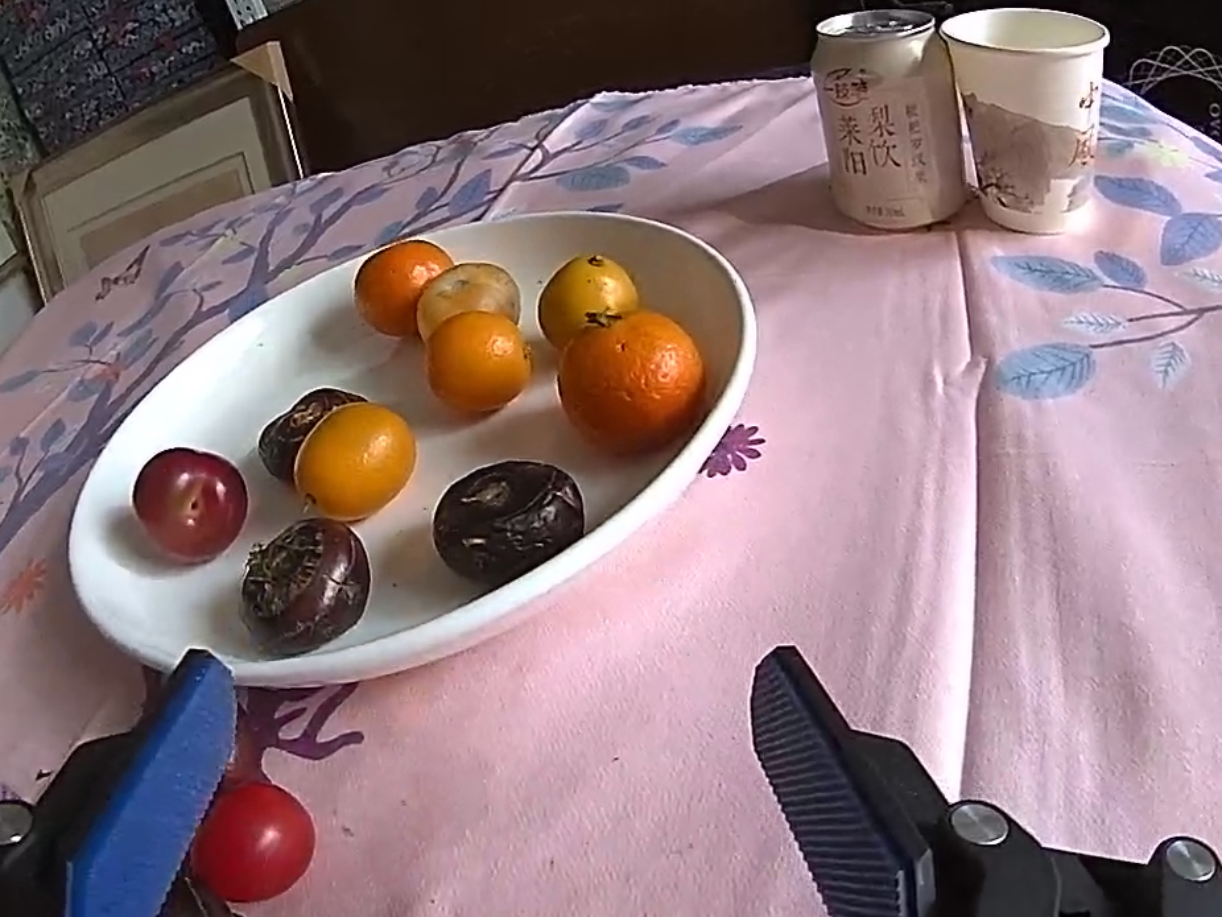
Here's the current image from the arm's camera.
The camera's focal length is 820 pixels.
If you stood in front of the camera, facing it, which way, right or left, would you turn your head to look straight at the paper cup? left
In the camera's view, should the gripper head right or left to get from the paper cup to the orange fruit seen at <634, 372>? left
Wedging a spacer between the orange fruit seen at <634, 372> and the small red tomato seen at <186, 496>, should it be placed just left or right of the orange fruit seen at <634, 372> in the image? left
If the photo were a map with north at the top, would the paper cup be north of the small red tomato seen at <186, 496>? yes
If you had to point to where the white plate seen at <215, 401> is, would you point right or left of centre? left
Sweeping a ruler's edge top-to-bottom across the picture, which object does it meet first, the small red tomato seen at <186, 496> or the paper cup? the paper cup
